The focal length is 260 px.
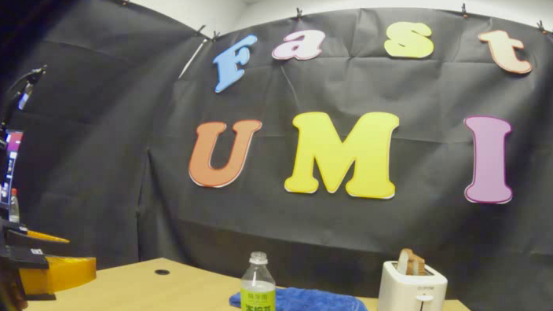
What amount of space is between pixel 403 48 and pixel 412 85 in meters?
0.236

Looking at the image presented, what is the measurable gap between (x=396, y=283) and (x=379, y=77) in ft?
2.550

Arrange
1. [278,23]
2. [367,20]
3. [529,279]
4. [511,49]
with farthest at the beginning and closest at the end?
[278,23] > [367,20] > [511,49] > [529,279]

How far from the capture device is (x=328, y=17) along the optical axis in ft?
3.623

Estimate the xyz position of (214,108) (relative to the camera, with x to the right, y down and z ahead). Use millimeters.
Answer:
(-308, -259, 1167)

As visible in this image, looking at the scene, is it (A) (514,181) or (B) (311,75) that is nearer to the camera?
(A) (514,181)

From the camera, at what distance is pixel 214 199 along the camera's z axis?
96.4cm

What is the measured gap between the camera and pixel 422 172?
25.12 inches

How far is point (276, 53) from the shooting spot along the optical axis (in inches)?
44.62

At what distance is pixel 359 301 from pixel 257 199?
1.674 ft

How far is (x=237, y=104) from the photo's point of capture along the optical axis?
110.4 cm

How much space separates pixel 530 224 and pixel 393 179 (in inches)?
18.10

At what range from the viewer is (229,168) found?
3.216ft

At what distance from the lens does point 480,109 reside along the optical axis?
599 mm

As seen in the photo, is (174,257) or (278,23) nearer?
(174,257)

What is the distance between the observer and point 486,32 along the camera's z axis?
26.12 inches

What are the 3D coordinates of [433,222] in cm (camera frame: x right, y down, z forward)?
(43.1, 20.3, 57.7)

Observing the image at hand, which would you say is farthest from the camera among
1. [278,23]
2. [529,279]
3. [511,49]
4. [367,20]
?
[278,23]

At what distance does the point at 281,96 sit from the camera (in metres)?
1.008

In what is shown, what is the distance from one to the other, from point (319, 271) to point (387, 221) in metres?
0.281

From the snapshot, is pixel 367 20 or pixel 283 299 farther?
pixel 367 20

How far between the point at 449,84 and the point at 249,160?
2.582 ft

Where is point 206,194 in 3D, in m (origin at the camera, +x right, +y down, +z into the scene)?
(-0.292, 0.162, 0.993)
